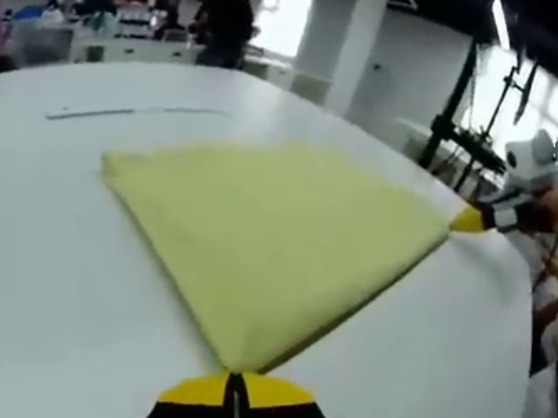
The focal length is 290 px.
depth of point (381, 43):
442cm
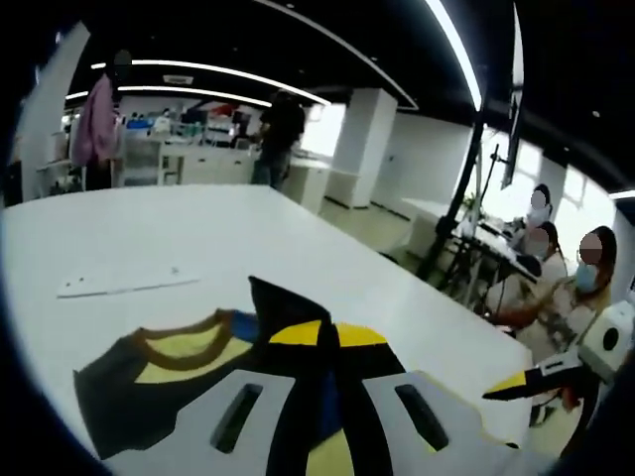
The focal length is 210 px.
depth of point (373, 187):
456cm
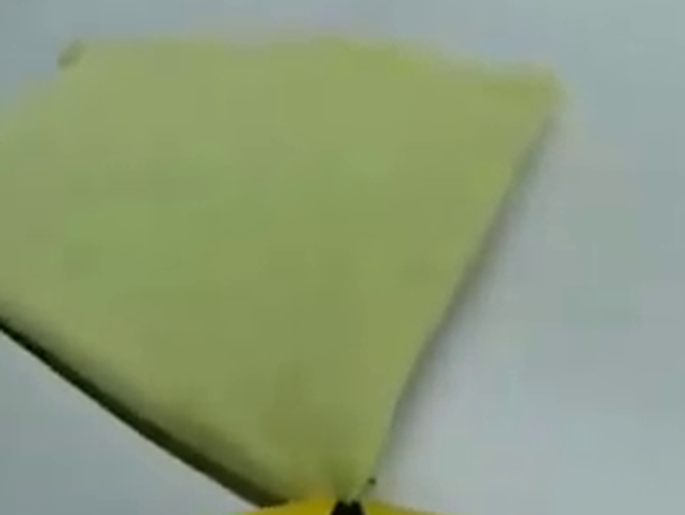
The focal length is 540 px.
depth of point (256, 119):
24cm
